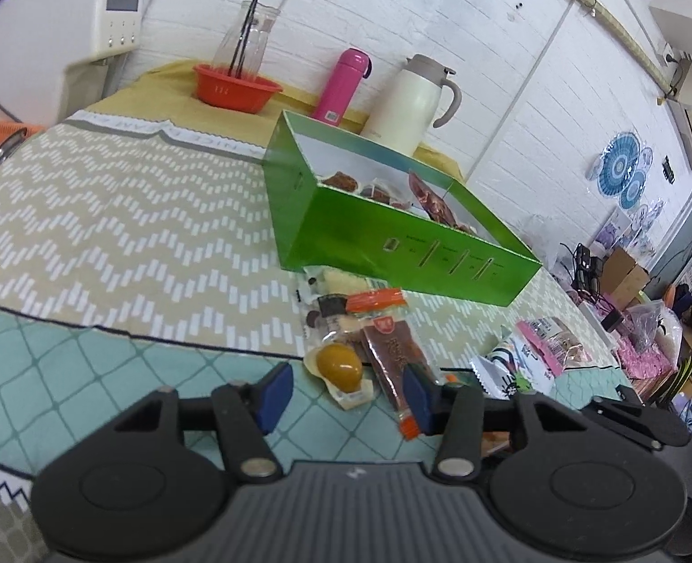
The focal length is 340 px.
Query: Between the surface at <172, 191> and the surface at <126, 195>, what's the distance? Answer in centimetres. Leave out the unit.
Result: 4.4
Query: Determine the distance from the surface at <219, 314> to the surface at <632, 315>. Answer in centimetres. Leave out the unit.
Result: 151.9
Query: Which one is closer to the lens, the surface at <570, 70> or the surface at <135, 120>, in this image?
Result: surface at <135, 120>
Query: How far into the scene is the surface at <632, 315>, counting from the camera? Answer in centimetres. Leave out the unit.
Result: 101.7
